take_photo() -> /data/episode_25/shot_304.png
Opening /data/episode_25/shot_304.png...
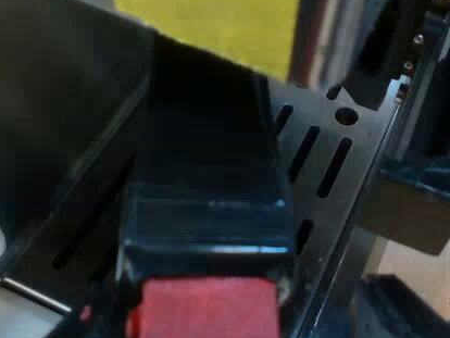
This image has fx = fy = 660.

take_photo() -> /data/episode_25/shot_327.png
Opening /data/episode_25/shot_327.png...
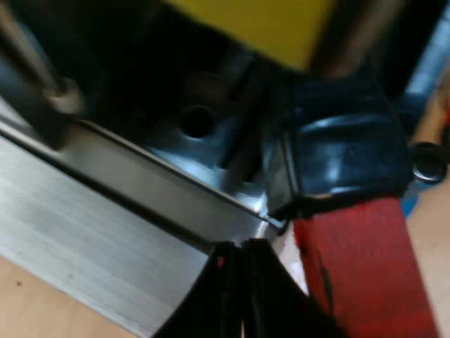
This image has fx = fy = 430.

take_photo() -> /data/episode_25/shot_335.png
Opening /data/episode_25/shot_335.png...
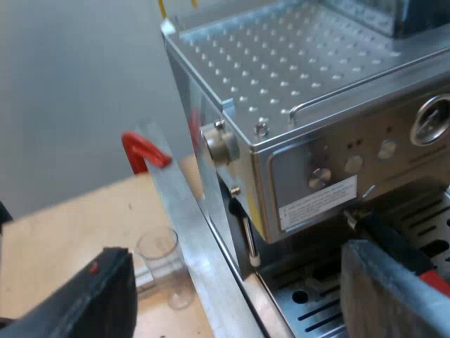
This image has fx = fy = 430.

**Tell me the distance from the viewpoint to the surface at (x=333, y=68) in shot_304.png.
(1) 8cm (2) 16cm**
1

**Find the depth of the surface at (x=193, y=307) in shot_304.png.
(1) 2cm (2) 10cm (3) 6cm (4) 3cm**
2

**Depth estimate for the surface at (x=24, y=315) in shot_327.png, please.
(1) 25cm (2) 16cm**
1

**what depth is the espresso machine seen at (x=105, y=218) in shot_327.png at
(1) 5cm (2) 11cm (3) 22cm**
3

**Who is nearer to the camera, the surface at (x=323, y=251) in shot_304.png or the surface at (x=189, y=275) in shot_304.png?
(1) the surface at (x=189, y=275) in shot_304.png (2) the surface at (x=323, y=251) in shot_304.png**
1

